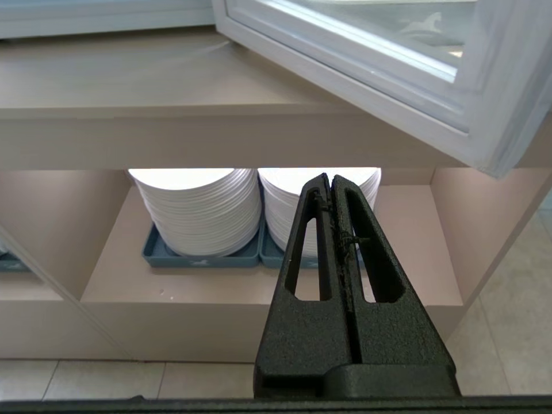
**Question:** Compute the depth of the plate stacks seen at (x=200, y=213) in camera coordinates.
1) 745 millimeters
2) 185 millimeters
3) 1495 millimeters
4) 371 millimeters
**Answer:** 1) 745 millimeters

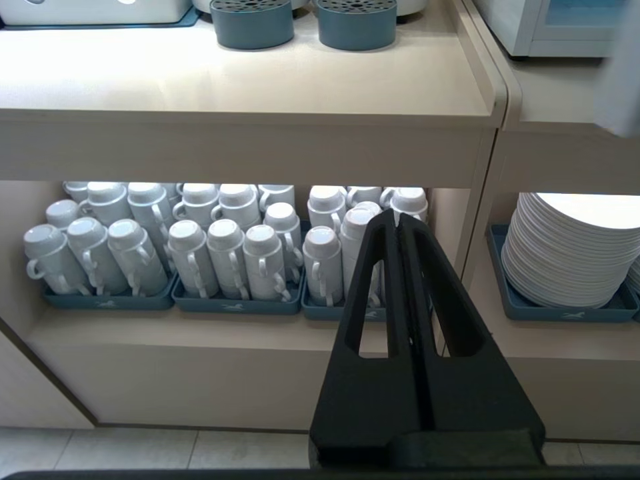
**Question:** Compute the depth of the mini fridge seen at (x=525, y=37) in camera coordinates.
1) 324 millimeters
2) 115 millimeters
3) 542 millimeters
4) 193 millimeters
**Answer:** 3) 542 millimeters

